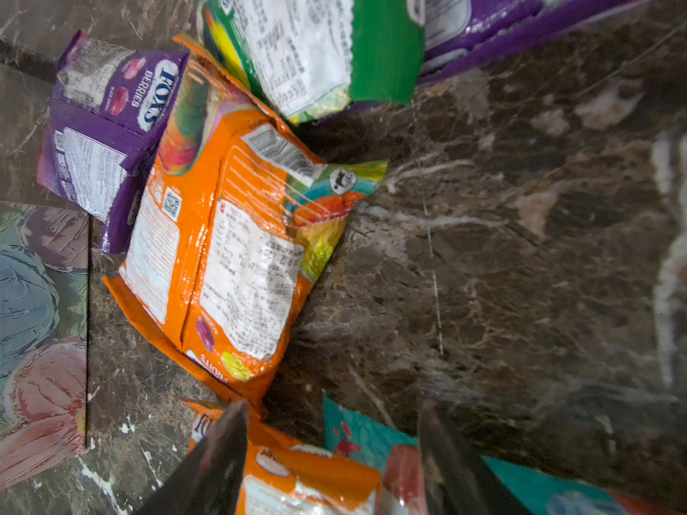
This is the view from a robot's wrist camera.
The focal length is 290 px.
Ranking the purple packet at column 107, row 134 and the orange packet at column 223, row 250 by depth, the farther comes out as the purple packet.
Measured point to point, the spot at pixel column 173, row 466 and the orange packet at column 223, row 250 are 6.8 in apart.
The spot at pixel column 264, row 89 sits 4.8 in from the camera.
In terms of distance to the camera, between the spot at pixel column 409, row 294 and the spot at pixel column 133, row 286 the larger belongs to the spot at pixel column 133, row 286.
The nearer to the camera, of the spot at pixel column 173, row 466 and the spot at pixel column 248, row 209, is the spot at pixel column 248, row 209.
